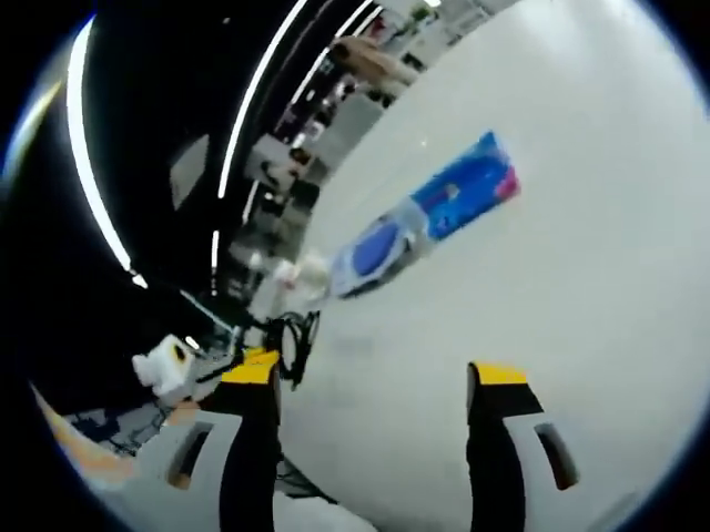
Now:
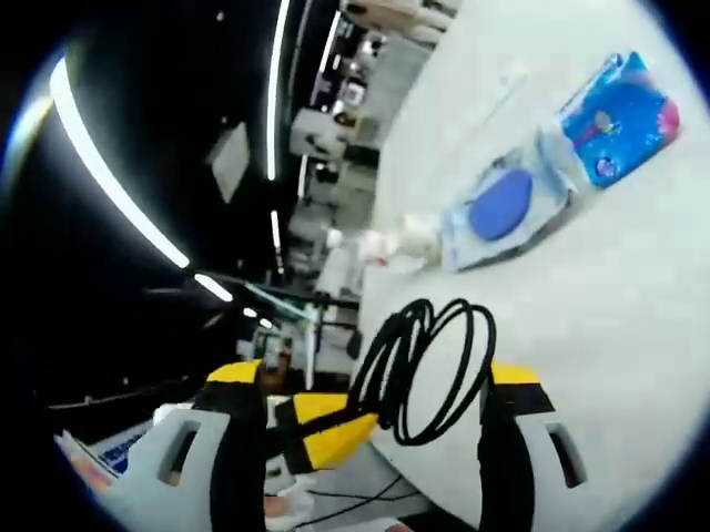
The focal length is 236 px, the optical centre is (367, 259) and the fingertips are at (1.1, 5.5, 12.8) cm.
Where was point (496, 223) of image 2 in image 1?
[367, 262]
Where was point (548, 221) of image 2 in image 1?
[394, 262]
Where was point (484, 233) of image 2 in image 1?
[359, 269]
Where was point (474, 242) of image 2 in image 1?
[352, 275]
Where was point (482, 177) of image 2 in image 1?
[370, 228]
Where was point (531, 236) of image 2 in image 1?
[384, 272]
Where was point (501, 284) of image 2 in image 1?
[364, 306]
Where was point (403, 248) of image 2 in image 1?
[302, 275]
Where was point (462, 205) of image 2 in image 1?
[351, 247]
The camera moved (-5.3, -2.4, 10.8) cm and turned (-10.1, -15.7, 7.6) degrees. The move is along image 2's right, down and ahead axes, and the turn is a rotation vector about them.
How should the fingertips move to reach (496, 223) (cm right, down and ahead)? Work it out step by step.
Match in image 1: (367, 262)
Lens distortion: too large to triangulate
Depth ≈ 23.8 cm
Right of the camera ≈ 14.7 cm
Down from the camera ≈ -4.2 cm
From the fingertips = (right, down, depth) - fingertips = (14.7, -4.2, 23.8) - (1.1, 5.5, 12.8) = (13.6, -9.7, 11.0) cm
Between the fingers? no
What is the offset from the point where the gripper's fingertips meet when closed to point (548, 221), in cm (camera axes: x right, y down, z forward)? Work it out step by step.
Match in image 1: (394, 262)
Lens distortion: too large to triangulate
Depth ≈ 16.3 cm
Right of the camera ≈ 16.2 cm
Down from the camera ≈ -3.5 cm
From the fingertips = (right, down, depth) - fingertips = (16.2, -3.5, 16.3) - (1.1, 5.5, 12.8) = (15.1, -9.0, 3.5) cm
Between the fingers? no
